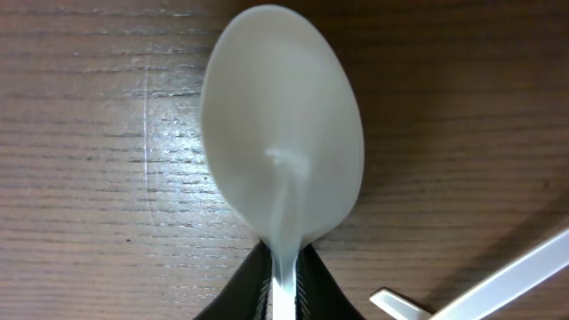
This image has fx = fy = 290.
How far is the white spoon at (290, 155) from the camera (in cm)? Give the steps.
True span ~ 4.3 cm
Endpoints: (218, 186), (360, 125)
Apparent span = sqrt((360 - 218)**2 + (186 - 125)**2) = 155 px
Depth = focal length * true span / apparent span = 290 * 4.3 / 155 = 8.0 cm
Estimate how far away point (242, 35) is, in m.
0.064
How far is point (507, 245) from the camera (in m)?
0.095
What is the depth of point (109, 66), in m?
0.068
